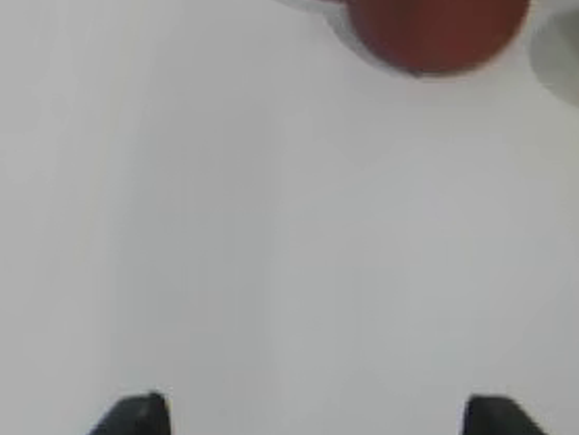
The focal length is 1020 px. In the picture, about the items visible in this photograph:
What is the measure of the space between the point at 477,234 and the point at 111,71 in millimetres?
199

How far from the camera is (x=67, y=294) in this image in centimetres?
42.7

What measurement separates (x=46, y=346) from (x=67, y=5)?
208 mm

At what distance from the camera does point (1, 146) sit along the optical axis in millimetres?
479

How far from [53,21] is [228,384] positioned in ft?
0.768

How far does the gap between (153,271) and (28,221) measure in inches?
2.51

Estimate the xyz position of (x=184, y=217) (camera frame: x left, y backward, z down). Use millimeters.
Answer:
(46, -450, 0)

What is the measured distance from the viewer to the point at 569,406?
0.389 meters

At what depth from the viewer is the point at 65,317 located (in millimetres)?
420

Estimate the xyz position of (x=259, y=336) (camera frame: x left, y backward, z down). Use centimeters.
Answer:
(1.2, -41.2, 4.8)

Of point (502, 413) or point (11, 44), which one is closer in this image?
point (502, 413)

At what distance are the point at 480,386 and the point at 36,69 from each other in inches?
10.54

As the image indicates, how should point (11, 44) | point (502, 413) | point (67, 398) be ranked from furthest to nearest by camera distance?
point (11, 44) → point (67, 398) → point (502, 413)

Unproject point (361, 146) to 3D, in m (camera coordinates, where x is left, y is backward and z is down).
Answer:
(-0.033, -0.472, -0.033)

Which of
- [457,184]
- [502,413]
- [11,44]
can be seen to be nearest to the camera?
[502,413]

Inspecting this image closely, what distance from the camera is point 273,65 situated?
0.506 meters

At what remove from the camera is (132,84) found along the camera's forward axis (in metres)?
0.501

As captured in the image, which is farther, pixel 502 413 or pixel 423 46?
pixel 423 46

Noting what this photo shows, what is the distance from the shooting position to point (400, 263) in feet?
1.416

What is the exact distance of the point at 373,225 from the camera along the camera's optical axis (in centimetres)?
44.4

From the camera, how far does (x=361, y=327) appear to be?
413 mm

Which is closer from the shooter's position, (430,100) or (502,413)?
(502,413)

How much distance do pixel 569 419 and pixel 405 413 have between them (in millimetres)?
61
